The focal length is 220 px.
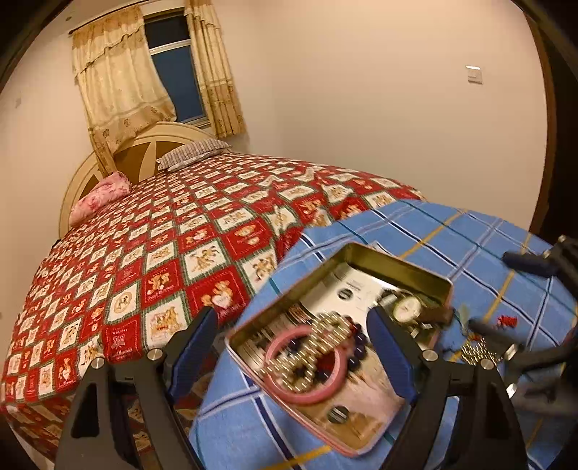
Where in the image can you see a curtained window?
[173, 62]

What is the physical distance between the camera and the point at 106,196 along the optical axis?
45.90 inches

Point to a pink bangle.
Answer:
(285, 392)

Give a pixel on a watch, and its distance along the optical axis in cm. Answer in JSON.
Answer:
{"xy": [408, 309], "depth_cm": 19.1}

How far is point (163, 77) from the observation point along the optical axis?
135.4 cm

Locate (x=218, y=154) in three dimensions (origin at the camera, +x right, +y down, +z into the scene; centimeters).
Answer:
(-59.6, -78.1, 164.5)

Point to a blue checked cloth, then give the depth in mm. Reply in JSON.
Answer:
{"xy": [452, 239], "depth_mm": 299}

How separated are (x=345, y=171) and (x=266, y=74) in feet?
6.64

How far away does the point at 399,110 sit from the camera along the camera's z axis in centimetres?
106.0

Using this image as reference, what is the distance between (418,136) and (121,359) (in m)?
1.57

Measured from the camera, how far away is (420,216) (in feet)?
1.17

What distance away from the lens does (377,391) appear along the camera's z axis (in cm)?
15.9

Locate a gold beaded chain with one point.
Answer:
(325, 325)

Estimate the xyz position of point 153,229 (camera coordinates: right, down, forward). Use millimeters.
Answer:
(-425, -61, 590)

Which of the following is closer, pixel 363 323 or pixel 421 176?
pixel 363 323

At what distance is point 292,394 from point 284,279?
0.16 m

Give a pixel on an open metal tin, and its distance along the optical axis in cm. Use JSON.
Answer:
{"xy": [405, 266], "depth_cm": 23.3}

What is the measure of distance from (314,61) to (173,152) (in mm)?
1362

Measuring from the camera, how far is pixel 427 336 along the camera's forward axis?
0.16 m

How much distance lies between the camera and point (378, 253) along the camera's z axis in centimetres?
25.5

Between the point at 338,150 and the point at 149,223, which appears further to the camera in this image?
the point at 338,150

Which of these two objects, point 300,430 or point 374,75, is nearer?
point 300,430

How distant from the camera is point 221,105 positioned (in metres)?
1.70
